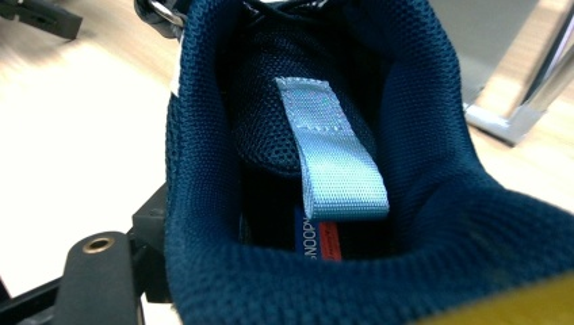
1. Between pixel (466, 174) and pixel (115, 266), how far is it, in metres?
around 0.078 m
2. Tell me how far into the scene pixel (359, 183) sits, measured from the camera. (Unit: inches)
around 2.7 in
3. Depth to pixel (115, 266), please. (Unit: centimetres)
around 6.6 cm
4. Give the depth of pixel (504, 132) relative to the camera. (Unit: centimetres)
around 18.2 cm
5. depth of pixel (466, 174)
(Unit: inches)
around 2.3 in
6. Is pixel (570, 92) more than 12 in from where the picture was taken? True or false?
false
